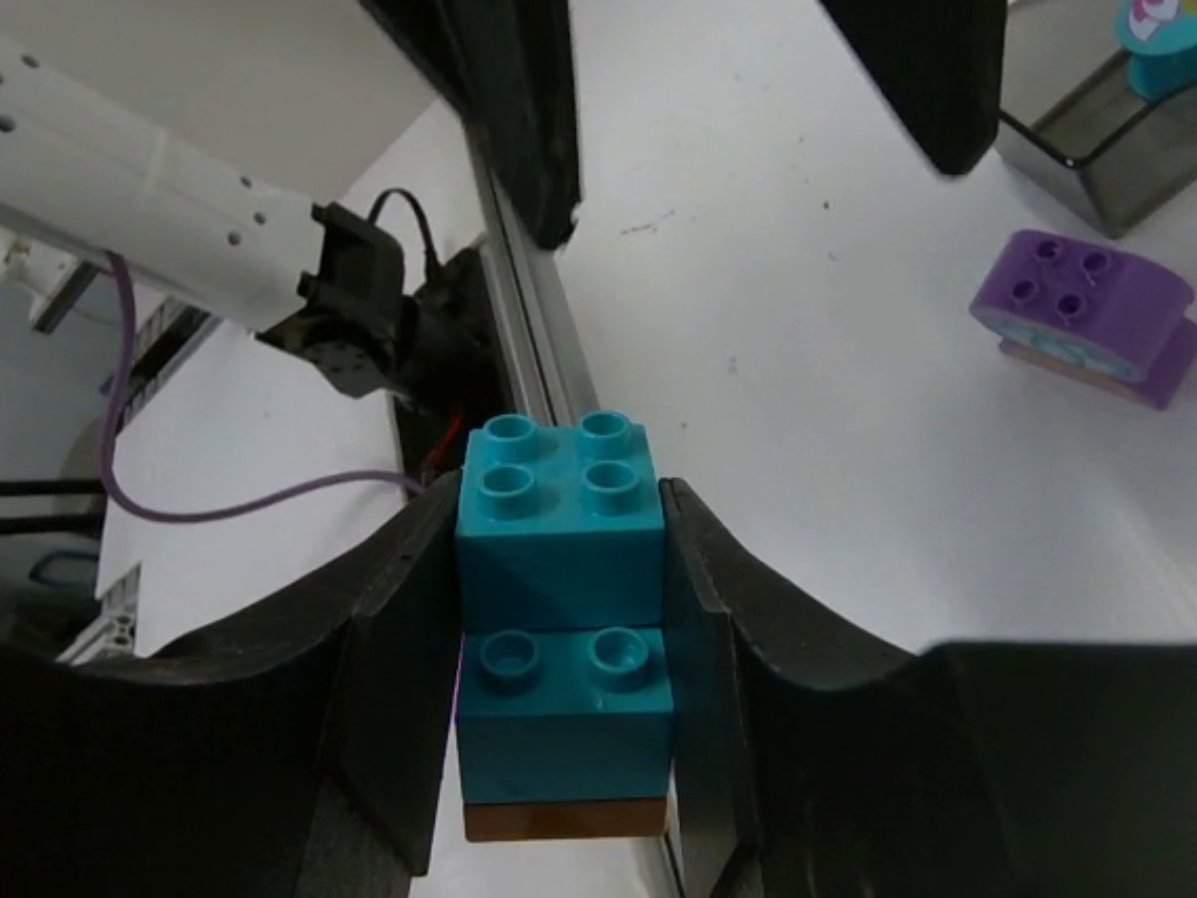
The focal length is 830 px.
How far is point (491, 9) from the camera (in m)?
0.122
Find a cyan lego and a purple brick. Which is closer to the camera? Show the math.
Cyan lego: pixel (562, 709), depth ≈ 11.6 cm
Purple brick: pixel (1086, 310), depth ≈ 26.6 cm
Comparison: 11.6 < 26.6
Answer: cyan lego
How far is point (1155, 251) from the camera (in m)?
0.314
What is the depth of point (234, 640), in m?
0.075
